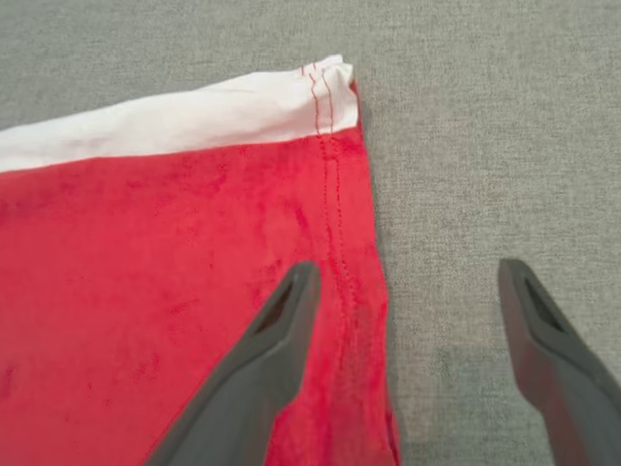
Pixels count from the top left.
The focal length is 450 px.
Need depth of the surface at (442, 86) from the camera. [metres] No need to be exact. Close to 0.19 m.
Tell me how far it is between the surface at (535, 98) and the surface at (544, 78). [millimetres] About 11 mm.
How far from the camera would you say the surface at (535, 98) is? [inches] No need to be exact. It's roughly 7 in from the lens.
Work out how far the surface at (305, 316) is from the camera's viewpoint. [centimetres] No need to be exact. Estimated at 10 cm.
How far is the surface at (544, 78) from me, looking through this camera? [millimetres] Close to 176 mm.
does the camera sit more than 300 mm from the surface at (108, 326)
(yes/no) No.
